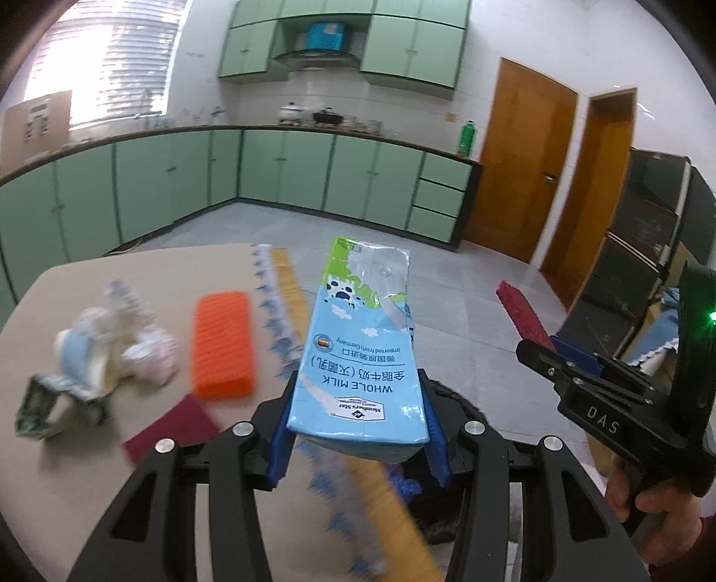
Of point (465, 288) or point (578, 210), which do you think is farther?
point (578, 210)

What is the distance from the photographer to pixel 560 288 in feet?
6.51

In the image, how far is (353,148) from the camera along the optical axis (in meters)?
1.91

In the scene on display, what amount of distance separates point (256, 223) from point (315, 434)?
2.13m

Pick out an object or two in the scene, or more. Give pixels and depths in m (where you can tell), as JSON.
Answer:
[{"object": "green carton", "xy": [40, 408]}, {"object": "flattened blue milk carton", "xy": [363, 349], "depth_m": 0.110}, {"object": "bin", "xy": [452, 506]}, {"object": "orange sponge", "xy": [222, 345], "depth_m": 0.225}, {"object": "paper cup", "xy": [83, 354]}, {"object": "table", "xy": [134, 278], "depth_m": 0.315}]

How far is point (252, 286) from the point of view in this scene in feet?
1.14

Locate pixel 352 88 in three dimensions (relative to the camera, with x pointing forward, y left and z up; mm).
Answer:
(2023, 57, 2070)

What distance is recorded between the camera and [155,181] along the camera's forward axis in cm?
133.0

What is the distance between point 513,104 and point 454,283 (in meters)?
1.92

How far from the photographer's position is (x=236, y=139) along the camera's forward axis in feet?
6.46

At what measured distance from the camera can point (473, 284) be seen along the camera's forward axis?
5.526ft

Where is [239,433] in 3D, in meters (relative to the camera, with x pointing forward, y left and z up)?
(0.070, 0.036, -0.039)

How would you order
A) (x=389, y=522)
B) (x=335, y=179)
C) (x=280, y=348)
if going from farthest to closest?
(x=335, y=179)
(x=280, y=348)
(x=389, y=522)

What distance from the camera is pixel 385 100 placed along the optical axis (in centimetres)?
203.1

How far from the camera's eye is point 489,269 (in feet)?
6.52

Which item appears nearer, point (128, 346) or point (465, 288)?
point (128, 346)

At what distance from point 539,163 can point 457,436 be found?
2.90 m

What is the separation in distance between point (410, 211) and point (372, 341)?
6.976 ft
